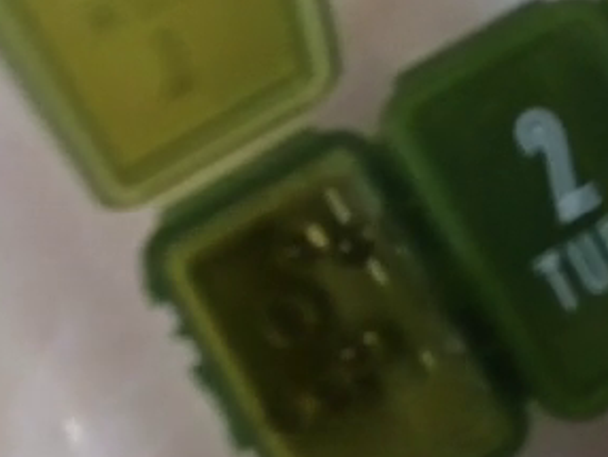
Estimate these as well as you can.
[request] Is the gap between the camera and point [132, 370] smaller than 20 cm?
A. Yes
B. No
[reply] A.
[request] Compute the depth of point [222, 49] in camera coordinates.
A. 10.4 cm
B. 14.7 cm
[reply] A.
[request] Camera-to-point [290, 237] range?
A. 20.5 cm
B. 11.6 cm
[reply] B.
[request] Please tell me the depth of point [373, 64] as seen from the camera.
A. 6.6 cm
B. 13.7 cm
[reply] B.
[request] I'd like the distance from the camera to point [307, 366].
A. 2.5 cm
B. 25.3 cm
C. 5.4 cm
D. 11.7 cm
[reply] D.
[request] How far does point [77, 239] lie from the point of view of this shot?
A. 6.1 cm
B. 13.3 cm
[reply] B.
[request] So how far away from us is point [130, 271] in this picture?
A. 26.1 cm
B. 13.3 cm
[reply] B.
